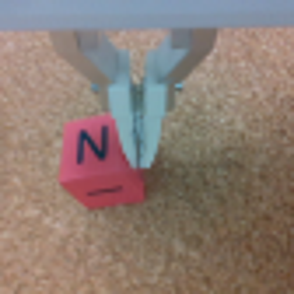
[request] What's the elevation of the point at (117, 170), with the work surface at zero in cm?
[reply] about 4.1 centimetres
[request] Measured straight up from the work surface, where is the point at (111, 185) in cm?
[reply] about 2.8 centimetres
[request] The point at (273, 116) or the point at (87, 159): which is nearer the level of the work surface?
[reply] the point at (273, 116)
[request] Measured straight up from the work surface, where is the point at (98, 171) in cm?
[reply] about 4.2 centimetres
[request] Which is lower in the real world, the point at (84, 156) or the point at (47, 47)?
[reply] the point at (47, 47)
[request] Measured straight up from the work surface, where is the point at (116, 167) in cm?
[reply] about 4.2 centimetres
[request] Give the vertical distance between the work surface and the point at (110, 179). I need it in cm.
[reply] about 3.5 centimetres
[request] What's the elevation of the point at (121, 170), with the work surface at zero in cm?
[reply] about 4.1 centimetres
